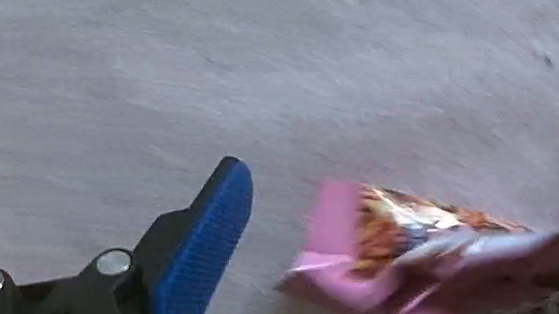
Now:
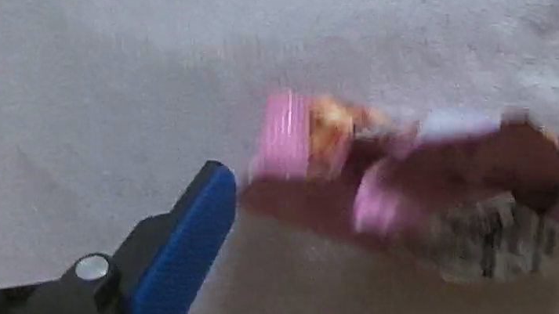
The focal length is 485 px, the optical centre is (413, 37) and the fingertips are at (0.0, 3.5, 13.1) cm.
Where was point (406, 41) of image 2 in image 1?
[461, 122]
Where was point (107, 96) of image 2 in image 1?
[154, 169]
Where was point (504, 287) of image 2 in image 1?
out of view
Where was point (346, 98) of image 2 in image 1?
[398, 180]
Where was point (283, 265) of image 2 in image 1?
out of view
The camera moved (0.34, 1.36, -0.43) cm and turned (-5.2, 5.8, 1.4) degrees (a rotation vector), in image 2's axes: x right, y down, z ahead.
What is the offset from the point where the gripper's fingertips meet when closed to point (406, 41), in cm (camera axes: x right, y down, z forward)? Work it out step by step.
Match in image 1: (461, 122)
Lens distortion: small
Corrected for the turn = (461, 122) rotated by (5.2, -5.8, -1.4) degrees = (413, 76)
Disparity in y = 76 - 41 = 35 px
Pixels from centre = 76 - 37 = 39 px
Depth = (focal length * move down - pixels from centre * move ahead) / disparity = (485 * 1.36 - 39 * (-0.43)) / 35 = (659.6 - (-16.77)) / 35 = 676.37 / 35 = 19.3 cm
Right of the camera = (x - centre x) * depth / focal length = (406 - 413) * 19.3 / 485 = -0.3 cm
Down from the camera = (y - centre y) * depth / focal length = (41 - 37) * 19.3 / 485 = 0.2 cm
Offset = (right, down, depth) - fingertips = (-0.3, 0.2, 19.3) - (0.0, 3.5, 13.1) = (-0.3, -3.3, 6.2) cm
Between the fingers? no
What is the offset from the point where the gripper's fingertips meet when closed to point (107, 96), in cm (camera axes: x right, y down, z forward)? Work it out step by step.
Match in image 1: (154, 169)
Lens distortion: too large to triangulate
Depth by eye: about 13.9 cm
Right of the camera: about -10.4 cm
Down from the camera: about 2.0 cm
Offset = (right, down, depth) - fingertips = (-10.4, 2.0, 13.9) - (0.0, 3.5, 13.1) = (-10.4, -1.5, 0.8) cm
Between the fingers? no
